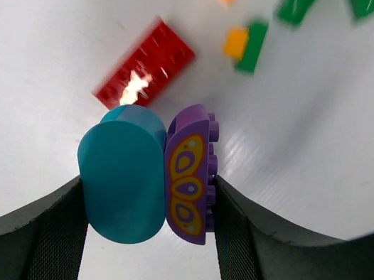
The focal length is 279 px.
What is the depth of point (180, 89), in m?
0.192
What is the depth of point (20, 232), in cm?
7.4
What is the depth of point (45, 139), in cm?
21.2
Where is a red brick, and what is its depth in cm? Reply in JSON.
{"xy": [146, 64], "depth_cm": 17.3}
